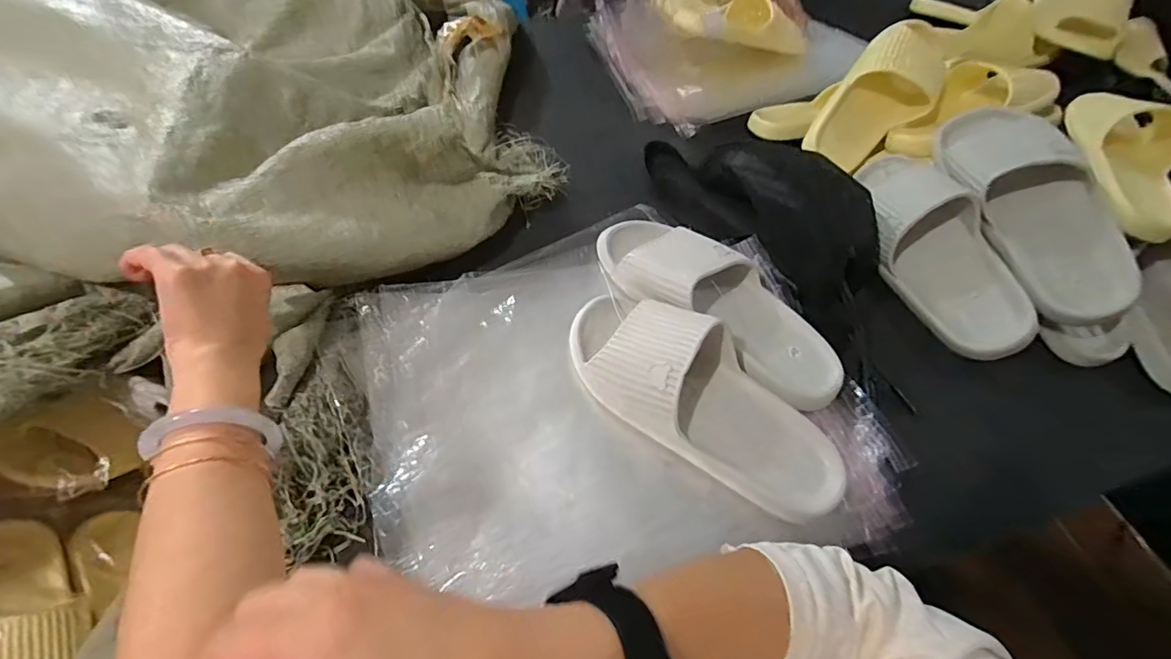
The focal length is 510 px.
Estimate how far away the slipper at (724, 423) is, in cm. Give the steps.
Edges: (573, 319), (845, 491)
Physical span parallel to the image plane ~ 28.6 cm
Span in the image = sqrt((845 - 573)**2 + (491 - 319)**2) = 322 px
Distance = focal length * physical span / span in the image = 510 * 28.6 / 322 = 45.3 cm
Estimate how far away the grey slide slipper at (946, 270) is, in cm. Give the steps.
Edges: (882, 156), (996, 360)
Physical span parallel to the image plane ~ 26.4 cm
Span in the image = sqrt((996 - 882)**2 + (360 - 156)**2) = 234 px
Distance = focal length * physical span / span in the image = 510 * 26.4 / 234 = 57.5 cm
